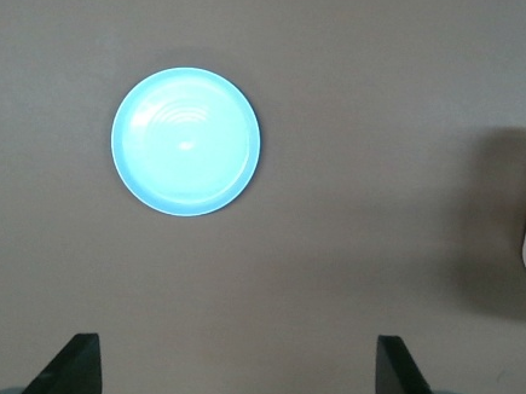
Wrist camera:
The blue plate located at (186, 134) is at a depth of 59.5 cm.
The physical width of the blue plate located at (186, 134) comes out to 18.4 cm.
